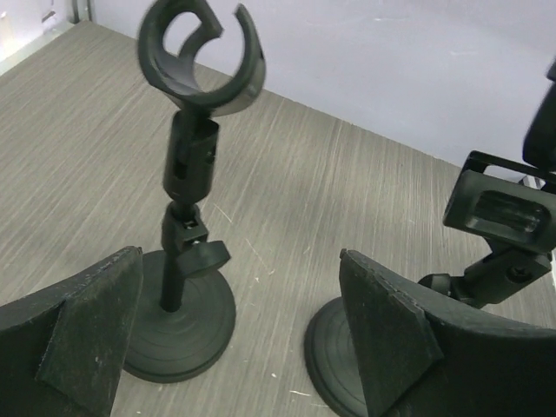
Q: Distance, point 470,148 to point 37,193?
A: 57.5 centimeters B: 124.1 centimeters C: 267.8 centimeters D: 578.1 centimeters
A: A
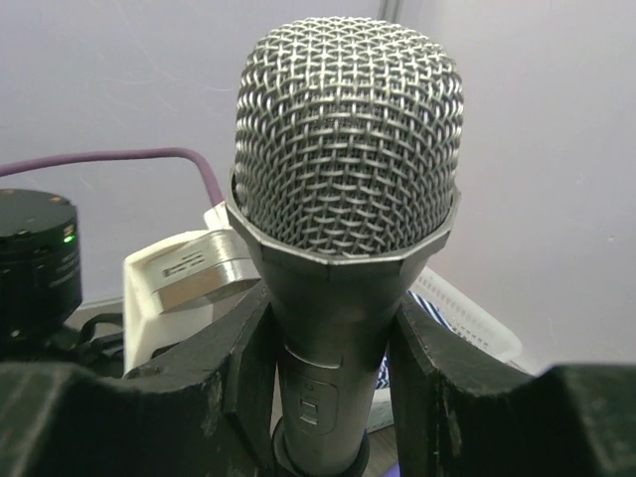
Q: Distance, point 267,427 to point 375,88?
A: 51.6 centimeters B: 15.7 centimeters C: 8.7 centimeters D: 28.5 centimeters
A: C
